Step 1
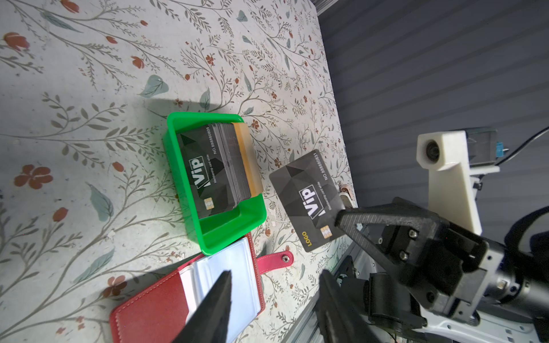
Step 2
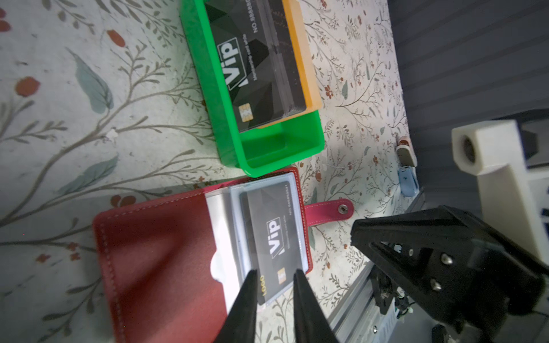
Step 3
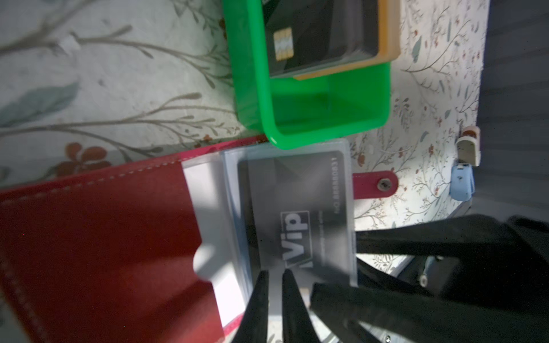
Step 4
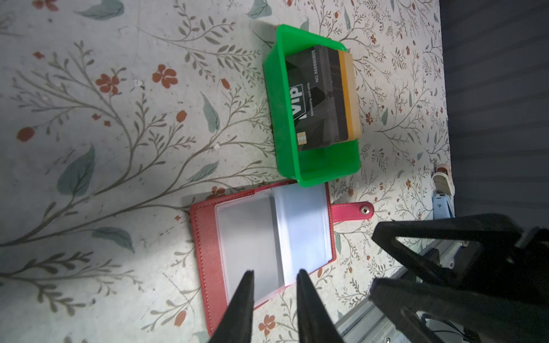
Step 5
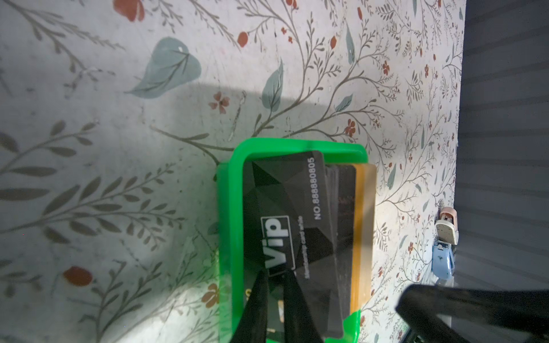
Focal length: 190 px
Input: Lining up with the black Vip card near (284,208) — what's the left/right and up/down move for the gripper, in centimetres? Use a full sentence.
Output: The end effector points straight at the black Vip card near (284,208) after shifting 0.6 cm right and 3.3 cm up.
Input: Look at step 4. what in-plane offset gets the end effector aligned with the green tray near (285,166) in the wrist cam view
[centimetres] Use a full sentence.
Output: Aligning the claw with the green tray near (285,166) in the gripper's own frame takes 1.2 cm right and 0.8 cm up.
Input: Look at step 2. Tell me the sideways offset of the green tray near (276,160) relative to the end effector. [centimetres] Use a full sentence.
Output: Seen from the wrist camera, the green tray near (276,160) is offset from the fingertips by 0.3 cm right.
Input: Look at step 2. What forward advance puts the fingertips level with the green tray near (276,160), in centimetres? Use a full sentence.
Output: Ignoring sideways offset, the green tray near (276,160) is ahead of the fingertips along the gripper's pointing direction by 6.7 cm.
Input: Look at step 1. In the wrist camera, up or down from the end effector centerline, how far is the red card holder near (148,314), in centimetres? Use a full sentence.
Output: The gripper's vertical error to the red card holder near (148,314), expressed in its own frame, is 8.3 cm down.
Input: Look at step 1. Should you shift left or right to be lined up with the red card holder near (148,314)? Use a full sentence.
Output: The lateral correction needed for the red card holder near (148,314) is to the left.
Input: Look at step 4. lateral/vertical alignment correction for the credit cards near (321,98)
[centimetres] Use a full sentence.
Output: In the plane at right angles to the fingers, the tool must move to align with the credit cards near (321,98) by 4.6 cm right and 6.5 cm up.
